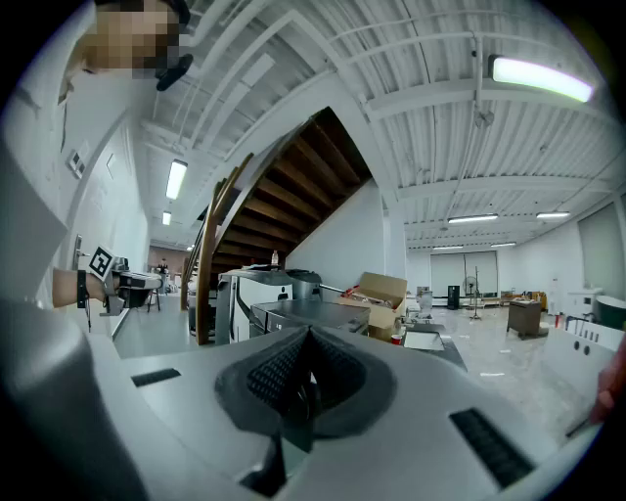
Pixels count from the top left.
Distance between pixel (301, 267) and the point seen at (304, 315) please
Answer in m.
1.69 metres

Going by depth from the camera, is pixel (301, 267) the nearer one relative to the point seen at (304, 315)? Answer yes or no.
no

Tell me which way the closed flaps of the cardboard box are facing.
The cardboard box's flaps aren't closed; the box is open.

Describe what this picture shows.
A fisheye view from a gripper shows a large white-walled room with a wooden staircase, an open cardboard box, scattered equipment and furniture, and a person with a blurred face at the upper left.

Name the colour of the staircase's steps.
The steps are brown.

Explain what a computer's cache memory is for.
Cache memory keeps frequently used data close to the processor so it can be reached faster than from main memory.

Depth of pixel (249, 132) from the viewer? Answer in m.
1.10 metres

